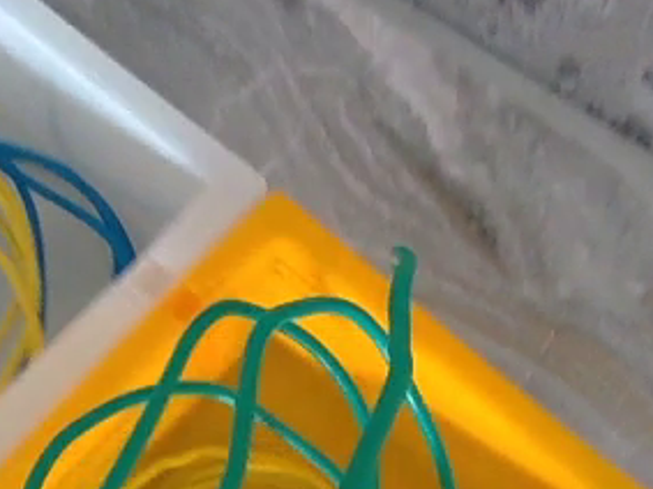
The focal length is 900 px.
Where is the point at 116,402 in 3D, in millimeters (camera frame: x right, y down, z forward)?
(-43, 32, 184)

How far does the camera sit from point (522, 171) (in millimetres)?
307

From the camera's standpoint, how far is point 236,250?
200mm

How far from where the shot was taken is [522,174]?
30.7 centimetres

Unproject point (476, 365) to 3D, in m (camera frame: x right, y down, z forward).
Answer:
(0.033, 0.027, 0.199)

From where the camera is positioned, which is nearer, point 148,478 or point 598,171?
point 148,478

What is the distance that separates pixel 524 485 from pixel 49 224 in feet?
0.50

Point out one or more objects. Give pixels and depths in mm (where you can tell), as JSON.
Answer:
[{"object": "blue wire", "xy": [91, 197]}, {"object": "white tray", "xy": [86, 51], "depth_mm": 220}, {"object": "orange bin", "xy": [554, 467], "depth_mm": 195}, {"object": "green cable", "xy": [393, 354]}]

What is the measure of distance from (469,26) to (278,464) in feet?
0.60

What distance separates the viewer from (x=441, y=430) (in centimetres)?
21.9

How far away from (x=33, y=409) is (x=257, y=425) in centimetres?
8.6

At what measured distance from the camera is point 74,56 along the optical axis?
0.22m

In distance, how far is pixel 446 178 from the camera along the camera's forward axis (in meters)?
0.30

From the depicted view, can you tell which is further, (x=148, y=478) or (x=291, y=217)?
(x=148, y=478)

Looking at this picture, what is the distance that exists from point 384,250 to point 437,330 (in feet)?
0.30

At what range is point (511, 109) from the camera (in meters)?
0.32

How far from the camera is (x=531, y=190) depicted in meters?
0.30

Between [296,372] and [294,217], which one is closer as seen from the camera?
[294,217]
